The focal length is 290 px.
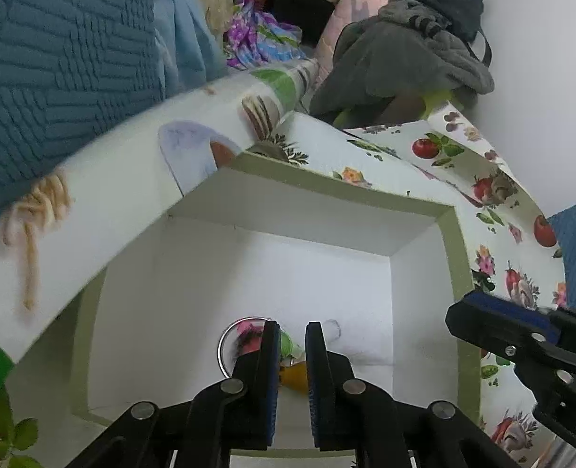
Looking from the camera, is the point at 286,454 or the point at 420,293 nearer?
the point at 286,454

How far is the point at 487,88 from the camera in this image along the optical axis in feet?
1.706

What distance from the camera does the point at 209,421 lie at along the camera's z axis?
6.1cm

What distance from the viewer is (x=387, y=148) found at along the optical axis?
662mm

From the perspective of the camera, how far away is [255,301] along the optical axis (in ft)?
0.810

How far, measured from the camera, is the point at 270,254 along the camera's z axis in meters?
0.270

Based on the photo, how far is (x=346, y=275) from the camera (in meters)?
0.281

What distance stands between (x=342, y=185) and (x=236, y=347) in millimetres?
151

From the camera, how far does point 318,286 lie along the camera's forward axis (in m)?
0.269

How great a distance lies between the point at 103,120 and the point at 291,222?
0.639 ft

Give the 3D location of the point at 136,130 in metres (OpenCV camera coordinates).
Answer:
(-0.081, -0.057, 0.135)

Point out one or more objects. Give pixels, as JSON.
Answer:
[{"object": "blue quilted cushion", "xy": [13, 54]}]

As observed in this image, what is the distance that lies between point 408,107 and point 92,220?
0.768m

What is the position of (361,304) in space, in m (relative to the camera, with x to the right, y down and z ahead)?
(0.071, 0.067, 0.271)

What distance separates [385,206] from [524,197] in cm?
46.1

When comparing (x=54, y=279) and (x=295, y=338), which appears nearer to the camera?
(x=54, y=279)

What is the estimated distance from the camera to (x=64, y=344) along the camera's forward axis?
0.149 m

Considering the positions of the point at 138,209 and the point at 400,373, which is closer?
the point at 138,209
